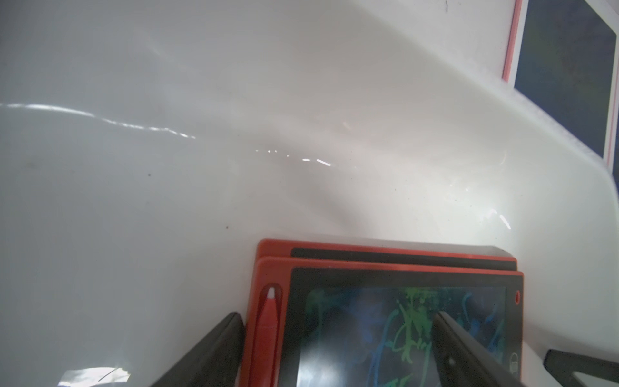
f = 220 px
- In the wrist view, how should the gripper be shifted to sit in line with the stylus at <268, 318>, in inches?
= left 0.8, up 0.1
